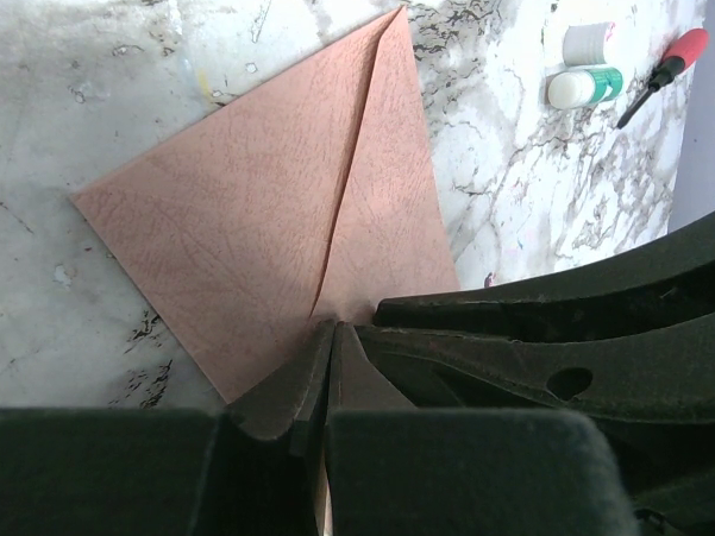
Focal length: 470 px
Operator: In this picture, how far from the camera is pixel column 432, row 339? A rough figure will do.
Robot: 5 in
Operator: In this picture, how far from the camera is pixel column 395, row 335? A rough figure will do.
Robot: 6 in
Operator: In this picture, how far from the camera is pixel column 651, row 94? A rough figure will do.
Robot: 15 in
